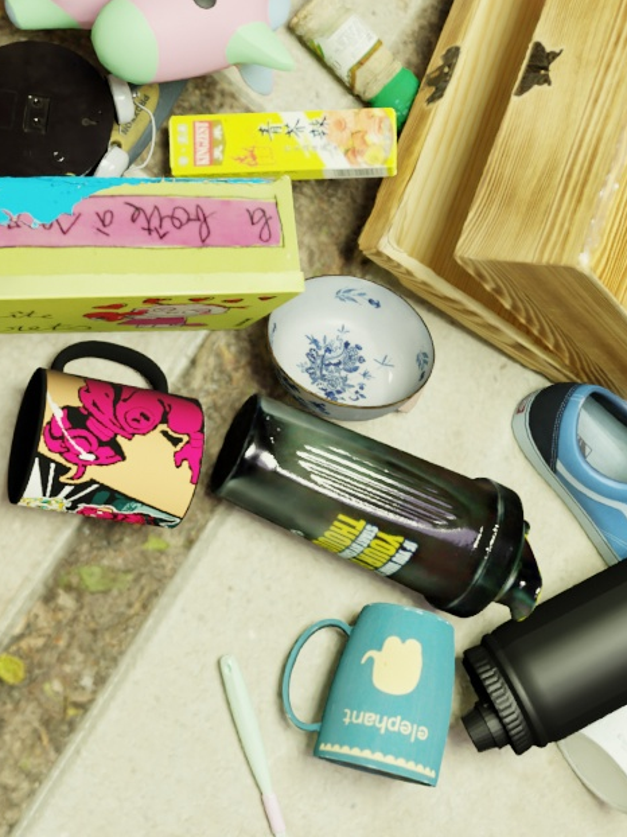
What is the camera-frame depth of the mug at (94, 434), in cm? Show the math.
Edge pixels: (13, 434), (205, 434)
True size across the line of sight ≈ 11.7 cm
Apparent size = 205 − 13 = 192 px
Focal length ≈ 1230 px
Distance = focal length × true size / apparent size = 1230 × 11.7 / 192 = 75.0 cm
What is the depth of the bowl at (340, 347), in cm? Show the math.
Edge pixels: (268, 347), (434, 347)
True size across the line of sight ≈ 10.9 cm
Apparent size = 434 − 268 = 166 px
Distance = focal length × true size / apparent size = 1230 × 10.9 / 166 = 80.8 cm
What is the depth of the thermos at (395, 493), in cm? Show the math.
Edge pixels: (217, 455), (541, 576)
True size across the line of sight ≈ 22.9 cm
Apparent size = √((541 − 217)² + (576 − 455)²) = 346 px
Distance = focal length × true size / apparent size = 1230 × 22.9 / 346 = 81.4 cm
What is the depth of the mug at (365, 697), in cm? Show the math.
Edge pixels: (381, 602), (381, 775)
True size across the line of sight ≈ 11.3 cm
Apparent size = 775 − 602 = 173 px
Distance = focal length × true size / apparent size = 1230 × 11.3 / 173 = 80.3 cm
